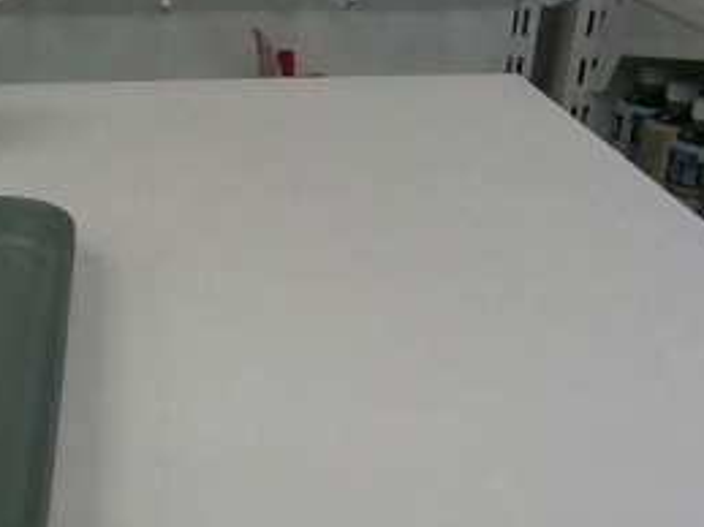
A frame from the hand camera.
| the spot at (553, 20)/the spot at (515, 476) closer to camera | The spot at (515, 476). |
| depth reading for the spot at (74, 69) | 116 centimeters. |
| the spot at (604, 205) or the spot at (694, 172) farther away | The spot at (694, 172). |
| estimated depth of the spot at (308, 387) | 36 centimeters. |
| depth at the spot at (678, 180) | 111 centimeters. |
